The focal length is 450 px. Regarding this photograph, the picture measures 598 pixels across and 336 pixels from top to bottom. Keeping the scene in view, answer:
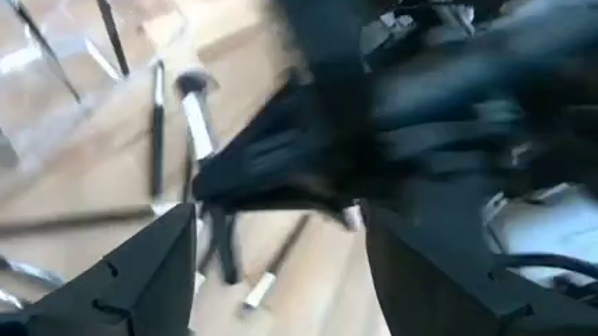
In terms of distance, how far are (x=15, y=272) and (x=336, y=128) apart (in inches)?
7.16

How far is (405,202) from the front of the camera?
0.191 metres

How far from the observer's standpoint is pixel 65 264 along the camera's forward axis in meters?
0.242

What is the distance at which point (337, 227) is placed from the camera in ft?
1.657

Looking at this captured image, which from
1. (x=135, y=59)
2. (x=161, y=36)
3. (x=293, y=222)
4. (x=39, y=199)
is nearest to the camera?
(x=39, y=199)

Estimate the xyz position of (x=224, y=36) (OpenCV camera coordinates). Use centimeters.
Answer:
(-8.5, -14.8, 49.5)

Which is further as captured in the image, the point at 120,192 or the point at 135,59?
the point at 135,59

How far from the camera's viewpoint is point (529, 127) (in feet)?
0.609

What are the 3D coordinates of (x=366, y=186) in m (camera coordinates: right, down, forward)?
(0.029, 0.008, 0.201)

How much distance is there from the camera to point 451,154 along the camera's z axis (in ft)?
0.628

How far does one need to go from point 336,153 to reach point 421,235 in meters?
0.092

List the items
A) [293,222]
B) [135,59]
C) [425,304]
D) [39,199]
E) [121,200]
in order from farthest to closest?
[293,222]
[135,59]
[121,200]
[39,199]
[425,304]

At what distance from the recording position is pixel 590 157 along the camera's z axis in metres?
0.160

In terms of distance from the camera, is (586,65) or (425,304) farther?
(586,65)

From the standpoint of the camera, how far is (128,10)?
383 mm

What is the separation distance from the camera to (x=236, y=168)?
0.705 ft

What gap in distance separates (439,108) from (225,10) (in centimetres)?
40.3

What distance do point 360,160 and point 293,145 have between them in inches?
1.15

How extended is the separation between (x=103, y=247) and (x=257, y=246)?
14.5 centimetres

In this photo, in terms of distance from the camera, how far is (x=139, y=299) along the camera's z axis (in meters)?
0.062

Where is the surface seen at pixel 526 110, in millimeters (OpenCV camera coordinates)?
(88, -23, 185)

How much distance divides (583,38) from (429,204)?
80 mm

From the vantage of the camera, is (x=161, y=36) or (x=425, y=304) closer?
(x=425, y=304)
